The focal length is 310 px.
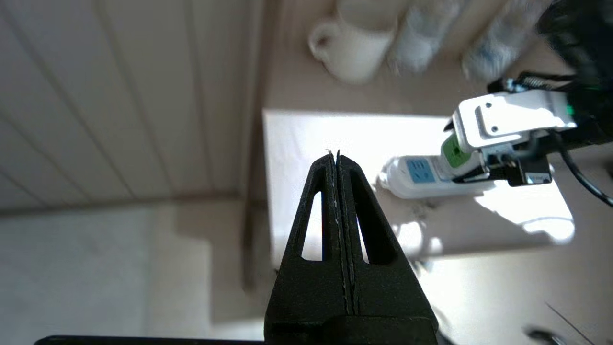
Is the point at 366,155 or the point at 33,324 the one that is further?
the point at 33,324

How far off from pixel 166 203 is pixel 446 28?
3.107 ft

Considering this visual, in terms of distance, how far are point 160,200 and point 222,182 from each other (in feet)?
0.72

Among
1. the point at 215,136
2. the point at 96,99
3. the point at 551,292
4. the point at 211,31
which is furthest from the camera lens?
the point at 551,292

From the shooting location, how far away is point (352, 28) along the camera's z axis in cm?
40.8

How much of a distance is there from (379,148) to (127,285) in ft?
2.87

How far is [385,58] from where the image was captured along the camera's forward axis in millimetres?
523

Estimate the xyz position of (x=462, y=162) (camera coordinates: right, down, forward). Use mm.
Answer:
(183, -19, 366)

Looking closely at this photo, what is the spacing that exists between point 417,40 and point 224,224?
2.720ft

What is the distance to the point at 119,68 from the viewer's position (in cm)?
54.1

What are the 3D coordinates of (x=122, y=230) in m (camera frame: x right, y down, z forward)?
(-0.577, 0.161, 0.976)

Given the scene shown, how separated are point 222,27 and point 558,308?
1.48 metres

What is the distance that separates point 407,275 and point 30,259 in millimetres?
1177

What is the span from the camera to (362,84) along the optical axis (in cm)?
48.7

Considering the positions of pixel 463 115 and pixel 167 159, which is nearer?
pixel 463 115

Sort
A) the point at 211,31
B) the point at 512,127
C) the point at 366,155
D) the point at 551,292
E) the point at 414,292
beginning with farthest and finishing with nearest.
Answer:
the point at 551,292 → the point at 211,31 → the point at 366,155 → the point at 512,127 → the point at 414,292

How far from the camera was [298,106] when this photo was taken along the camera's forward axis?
44.0 cm

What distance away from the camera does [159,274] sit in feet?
3.14

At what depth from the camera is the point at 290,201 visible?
0.38 metres

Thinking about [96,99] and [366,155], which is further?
[96,99]

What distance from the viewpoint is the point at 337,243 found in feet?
0.28

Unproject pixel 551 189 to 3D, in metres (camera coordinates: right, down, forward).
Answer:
(0.387, 0.017, 0.491)

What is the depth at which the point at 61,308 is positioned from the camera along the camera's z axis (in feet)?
2.86
